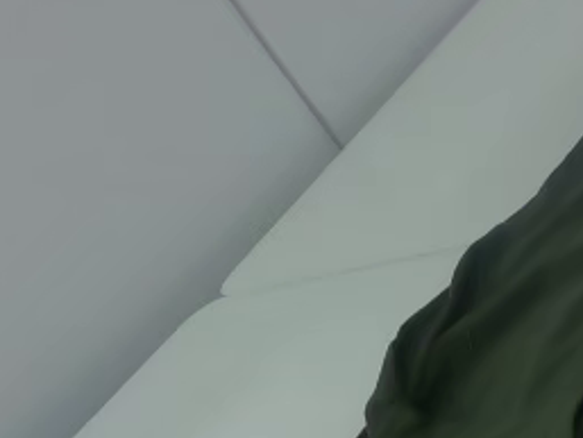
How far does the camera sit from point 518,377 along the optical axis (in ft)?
1.985

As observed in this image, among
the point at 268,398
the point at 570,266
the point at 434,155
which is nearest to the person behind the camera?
the point at 570,266

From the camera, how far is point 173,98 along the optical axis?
3.678 ft

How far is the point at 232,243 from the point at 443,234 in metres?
0.331

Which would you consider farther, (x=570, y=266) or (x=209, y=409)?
(x=209, y=409)

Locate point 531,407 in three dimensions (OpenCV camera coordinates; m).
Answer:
(0.101, 0.079, 0.576)

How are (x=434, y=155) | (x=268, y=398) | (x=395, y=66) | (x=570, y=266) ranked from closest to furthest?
1. (x=570, y=266)
2. (x=268, y=398)
3. (x=434, y=155)
4. (x=395, y=66)

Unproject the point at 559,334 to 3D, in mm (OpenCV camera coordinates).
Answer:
(120, 52, 616)

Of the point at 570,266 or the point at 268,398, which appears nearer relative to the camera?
the point at 570,266

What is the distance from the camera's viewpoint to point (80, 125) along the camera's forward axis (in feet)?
3.540

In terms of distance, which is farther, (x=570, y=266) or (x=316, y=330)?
(x=316, y=330)

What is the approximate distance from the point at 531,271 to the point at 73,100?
505 millimetres

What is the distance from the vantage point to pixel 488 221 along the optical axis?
0.806 metres

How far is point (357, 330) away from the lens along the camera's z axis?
2.605 ft

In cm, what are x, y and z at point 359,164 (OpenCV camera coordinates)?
(5.3, -4.3, 108.6)

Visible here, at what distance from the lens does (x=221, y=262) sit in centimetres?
112.9

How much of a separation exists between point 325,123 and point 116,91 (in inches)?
7.66

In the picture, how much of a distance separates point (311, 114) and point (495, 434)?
648 mm

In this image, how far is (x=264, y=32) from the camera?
1169mm

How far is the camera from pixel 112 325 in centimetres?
107.8

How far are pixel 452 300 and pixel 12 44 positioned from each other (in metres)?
0.500

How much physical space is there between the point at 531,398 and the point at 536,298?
88 mm

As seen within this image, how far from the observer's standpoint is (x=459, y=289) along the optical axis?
2.299ft
